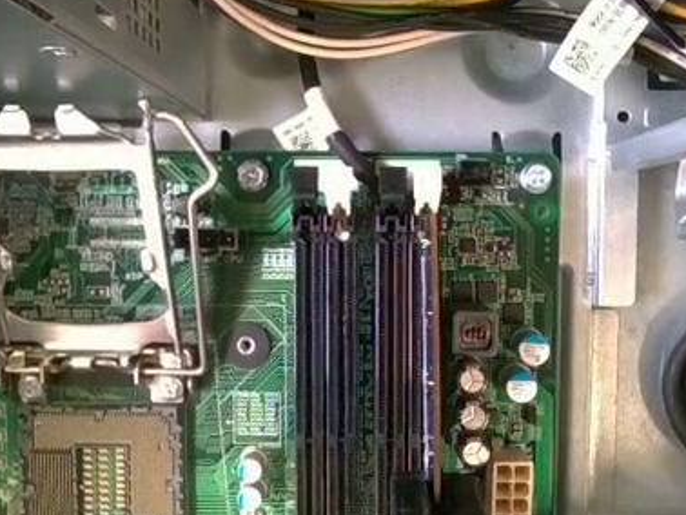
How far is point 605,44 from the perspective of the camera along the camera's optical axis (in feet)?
0.50

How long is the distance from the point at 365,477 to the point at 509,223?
7.3 centimetres

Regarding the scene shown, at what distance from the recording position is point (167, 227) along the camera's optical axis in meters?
0.18

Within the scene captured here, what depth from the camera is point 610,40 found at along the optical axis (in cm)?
15.3

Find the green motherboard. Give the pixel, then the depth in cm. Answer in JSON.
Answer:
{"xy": [240, 410], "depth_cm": 18.7}

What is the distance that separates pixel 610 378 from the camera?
19.6 centimetres

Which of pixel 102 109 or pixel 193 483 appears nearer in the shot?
pixel 102 109

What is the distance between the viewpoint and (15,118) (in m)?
0.16

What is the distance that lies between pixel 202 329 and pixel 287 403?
29mm

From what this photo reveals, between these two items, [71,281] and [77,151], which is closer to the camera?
[77,151]

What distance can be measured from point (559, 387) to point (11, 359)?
0.14 m

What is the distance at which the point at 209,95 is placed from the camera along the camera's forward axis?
0.637ft

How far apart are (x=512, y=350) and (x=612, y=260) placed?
0.122 feet

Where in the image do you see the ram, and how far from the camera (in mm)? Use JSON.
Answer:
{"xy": [434, 358], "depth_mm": 171}

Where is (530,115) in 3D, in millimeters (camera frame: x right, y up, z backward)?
(51, 38, -191)

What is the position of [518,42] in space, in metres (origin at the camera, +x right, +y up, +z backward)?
(0.047, 0.058, -0.191)

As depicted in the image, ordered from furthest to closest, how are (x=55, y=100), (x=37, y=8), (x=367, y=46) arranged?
(x=367, y=46) > (x=55, y=100) > (x=37, y=8)

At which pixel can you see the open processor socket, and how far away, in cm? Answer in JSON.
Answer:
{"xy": [93, 483], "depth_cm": 18.9}

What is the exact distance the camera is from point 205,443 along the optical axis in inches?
7.41

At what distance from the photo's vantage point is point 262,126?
0.635 feet
